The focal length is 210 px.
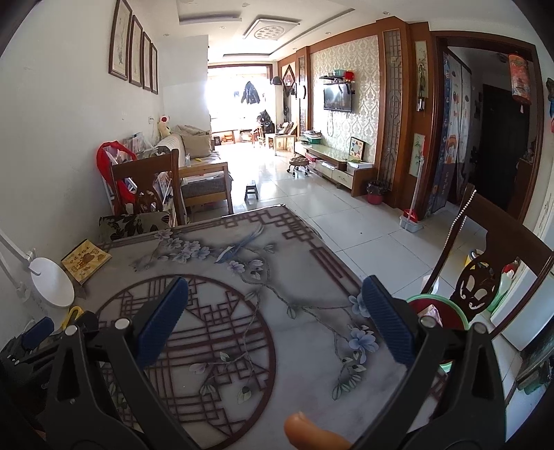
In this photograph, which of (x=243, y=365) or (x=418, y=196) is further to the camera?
(x=418, y=196)

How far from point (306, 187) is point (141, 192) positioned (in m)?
2.35

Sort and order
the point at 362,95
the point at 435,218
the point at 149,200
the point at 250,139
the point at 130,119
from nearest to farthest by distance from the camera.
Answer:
the point at 149,200, the point at 130,119, the point at 435,218, the point at 362,95, the point at 250,139

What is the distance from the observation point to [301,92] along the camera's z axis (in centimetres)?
382.0

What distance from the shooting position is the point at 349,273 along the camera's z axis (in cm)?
48.4

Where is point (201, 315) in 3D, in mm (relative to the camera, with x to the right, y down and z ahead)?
(-150, 200, 383)

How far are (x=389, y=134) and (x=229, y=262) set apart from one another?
8.144ft

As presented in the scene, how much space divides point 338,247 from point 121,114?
2108mm

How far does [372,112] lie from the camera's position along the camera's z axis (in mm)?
2374

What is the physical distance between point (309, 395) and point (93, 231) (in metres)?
1.08

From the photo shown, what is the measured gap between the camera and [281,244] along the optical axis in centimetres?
59.3

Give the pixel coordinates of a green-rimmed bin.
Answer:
[433,312]

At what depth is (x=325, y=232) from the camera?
6.457 ft

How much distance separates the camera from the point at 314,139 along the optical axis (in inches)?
145.22

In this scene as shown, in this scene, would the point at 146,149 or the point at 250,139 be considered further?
the point at 250,139

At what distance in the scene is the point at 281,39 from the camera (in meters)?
2.87

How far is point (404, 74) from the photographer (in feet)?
5.29

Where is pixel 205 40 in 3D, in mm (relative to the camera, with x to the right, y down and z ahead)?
(-1112, -2801, 2371)
